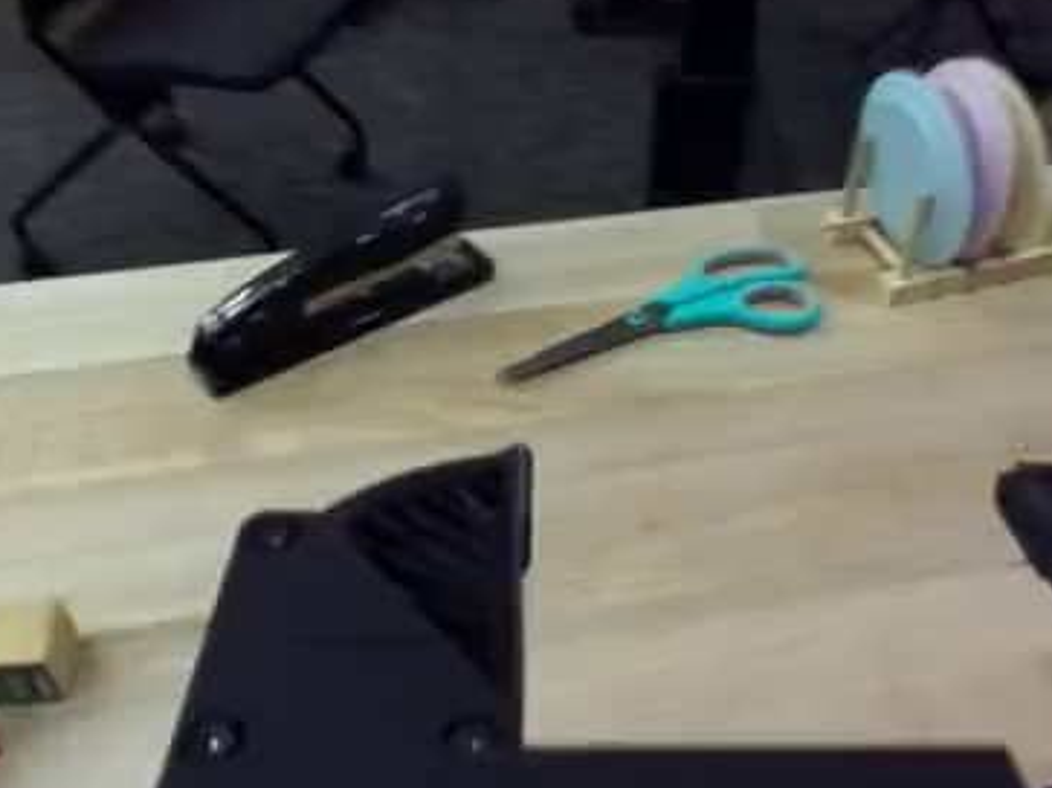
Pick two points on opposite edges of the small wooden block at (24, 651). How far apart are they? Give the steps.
Real size ≈ 3.9 cm
Endpoints: (21, 605), (29, 703)
Apparent size = sqrt((29 - 21)^2 + (703 - 605)^2) = 98 px
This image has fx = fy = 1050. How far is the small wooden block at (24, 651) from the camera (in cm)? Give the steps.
Depth = focal length * real size / apparent size = 1050 * 3.9 / 98 = 41.8 cm
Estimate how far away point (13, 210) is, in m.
2.052
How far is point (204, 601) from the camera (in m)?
0.454
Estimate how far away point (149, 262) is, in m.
1.951
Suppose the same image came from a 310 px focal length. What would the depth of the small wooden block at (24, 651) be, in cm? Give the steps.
Depth = focal length * real size / apparent size = 310 * 3.9 / 98 = 12.3 cm
